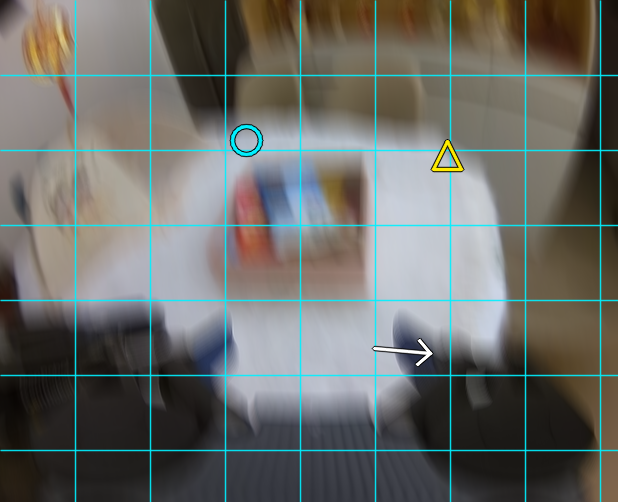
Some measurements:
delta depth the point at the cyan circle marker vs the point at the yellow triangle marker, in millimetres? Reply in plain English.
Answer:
The offset in depth of the point at the cyan circle marker relative to the point at the yellow triangle marker is 175 mm.
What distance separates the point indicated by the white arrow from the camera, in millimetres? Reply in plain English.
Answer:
Looking through the camera, the point indicated by the white arrow is about 97 mm away.
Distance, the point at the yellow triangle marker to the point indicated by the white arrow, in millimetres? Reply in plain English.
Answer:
The point indicated by the white arrow lies at a distance from the point at the yellow triangle marker of about 561 mm.
